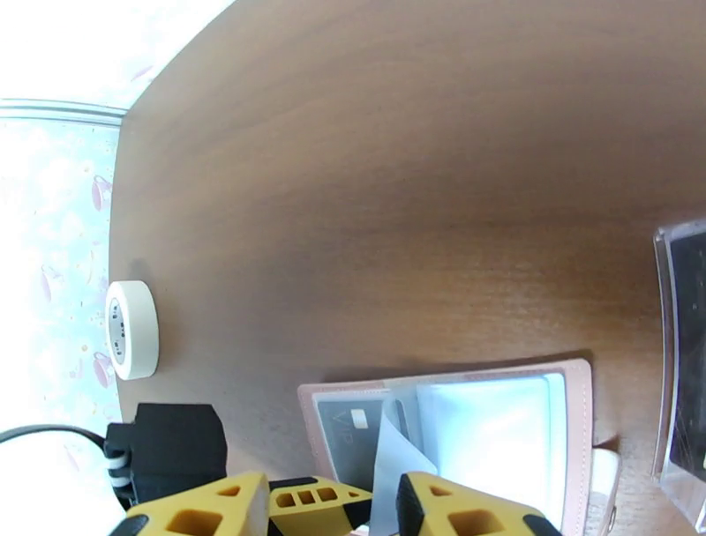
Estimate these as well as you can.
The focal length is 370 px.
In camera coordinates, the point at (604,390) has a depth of 0.12 m.
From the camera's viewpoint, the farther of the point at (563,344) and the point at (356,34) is the point at (356,34).
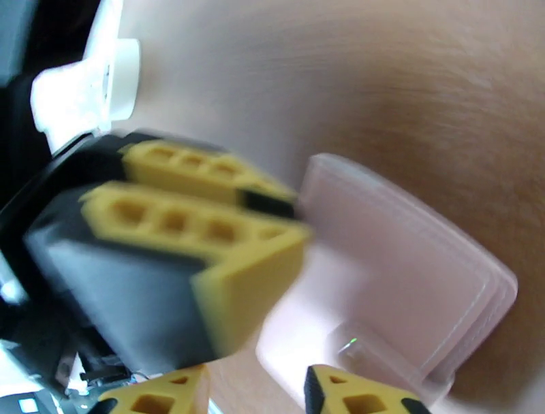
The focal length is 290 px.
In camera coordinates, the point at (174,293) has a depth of 0.06 m.
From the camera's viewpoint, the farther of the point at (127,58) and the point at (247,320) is the point at (127,58).
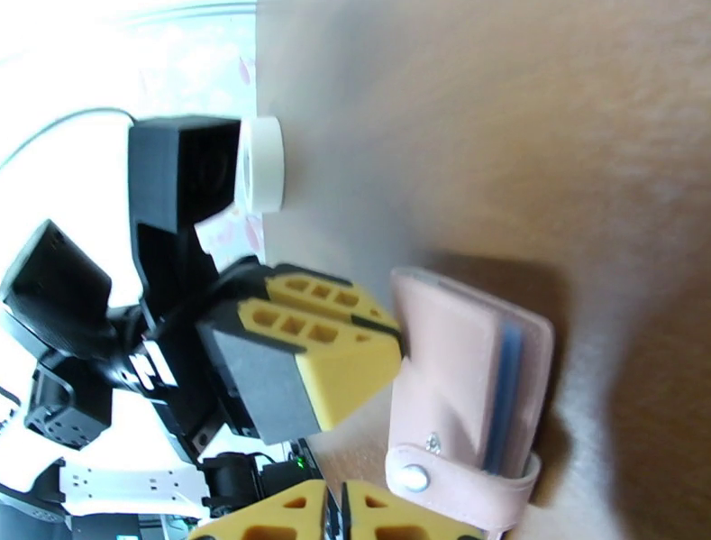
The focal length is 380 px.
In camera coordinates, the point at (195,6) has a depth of 0.53 m.
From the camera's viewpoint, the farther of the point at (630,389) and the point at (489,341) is the point at (489,341).
